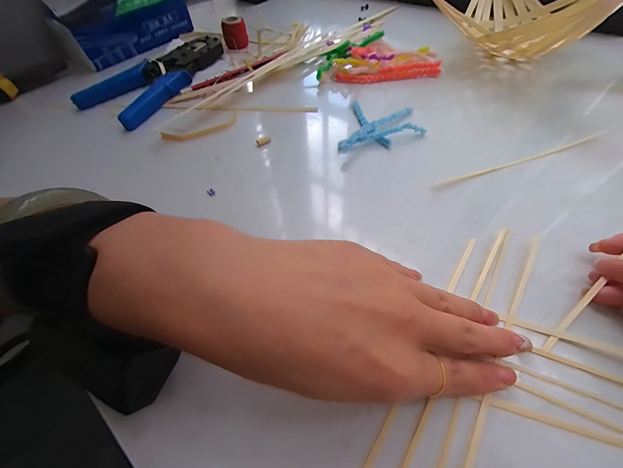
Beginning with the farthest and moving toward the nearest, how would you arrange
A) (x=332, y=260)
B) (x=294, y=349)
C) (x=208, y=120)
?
(x=208, y=120) → (x=332, y=260) → (x=294, y=349)

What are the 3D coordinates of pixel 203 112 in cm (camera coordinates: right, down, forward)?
(-12.0, -13.6, 29.3)

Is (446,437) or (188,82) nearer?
(446,437)

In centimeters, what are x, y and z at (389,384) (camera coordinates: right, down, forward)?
(2.8, 5.4, 9.6)

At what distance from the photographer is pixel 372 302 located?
0.104 meters

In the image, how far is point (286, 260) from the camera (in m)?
0.103

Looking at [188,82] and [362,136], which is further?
[188,82]

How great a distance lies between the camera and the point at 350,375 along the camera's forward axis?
95 millimetres

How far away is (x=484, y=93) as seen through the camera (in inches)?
13.32

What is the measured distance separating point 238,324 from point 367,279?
0.176ft

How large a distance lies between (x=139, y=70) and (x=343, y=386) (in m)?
0.425

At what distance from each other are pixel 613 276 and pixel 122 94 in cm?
50.4

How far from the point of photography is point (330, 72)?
326 millimetres

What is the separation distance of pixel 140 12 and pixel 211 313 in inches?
20.35

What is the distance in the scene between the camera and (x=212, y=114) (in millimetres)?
305

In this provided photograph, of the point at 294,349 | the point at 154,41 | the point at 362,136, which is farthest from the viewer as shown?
the point at 154,41

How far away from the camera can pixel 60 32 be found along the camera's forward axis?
0.382m

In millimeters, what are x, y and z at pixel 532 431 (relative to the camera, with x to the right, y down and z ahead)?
(106, 94, 126)

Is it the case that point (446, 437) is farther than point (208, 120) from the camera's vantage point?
No

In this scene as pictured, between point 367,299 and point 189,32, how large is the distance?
21.55 inches

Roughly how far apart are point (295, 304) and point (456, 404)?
106mm

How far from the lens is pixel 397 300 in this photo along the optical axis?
108 millimetres

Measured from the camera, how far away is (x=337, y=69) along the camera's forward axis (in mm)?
330
